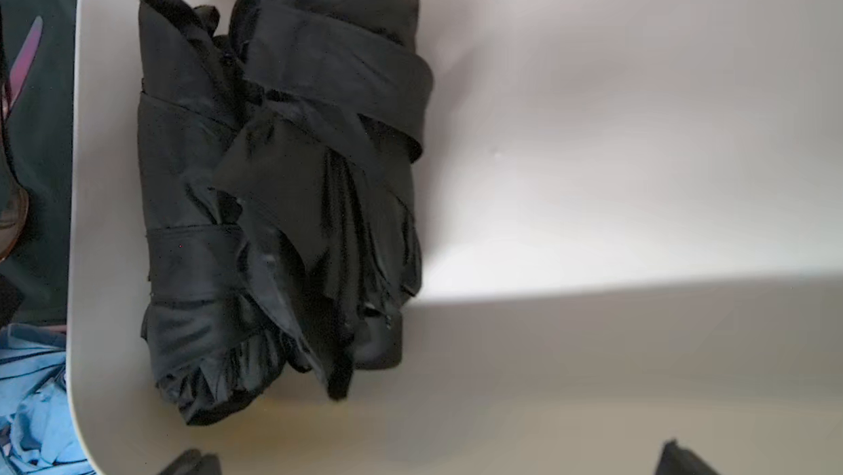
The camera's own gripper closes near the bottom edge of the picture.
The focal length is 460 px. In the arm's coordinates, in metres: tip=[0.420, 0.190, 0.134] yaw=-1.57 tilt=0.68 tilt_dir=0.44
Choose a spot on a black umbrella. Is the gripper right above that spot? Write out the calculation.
Black umbrella: pixel (282, 109)
Where the gripper would land: (522, 371)
Offset right in the picture ≈ -0.082 m
Offset up in the picture ≈ 0.100 m
Picture right, in the arm's axes = (cos(yaw), sin(yaw)) = (cos(-1.57), sin(-1.57)) = (0.001, -1.000)
Picture up, in the arm's axes = (-sin(yaw), cos(yaw)) = (1.000, 0.001)
Move = offset right · picture right + offset up · picture up = -0.082 · (0.001, -1.000) + 0.100 · (1.000, 0.001) = (0.100, 0.082) m
Goal = tip + move = (0.420, 0.190) + (0.100, 0.082) = (0.520, 0.272) m
Length of the move = √(0.100² + 0.082²) = 0.129 m
Lined up (within 0.02 m)? 0.129 ≥ 0.02, so no
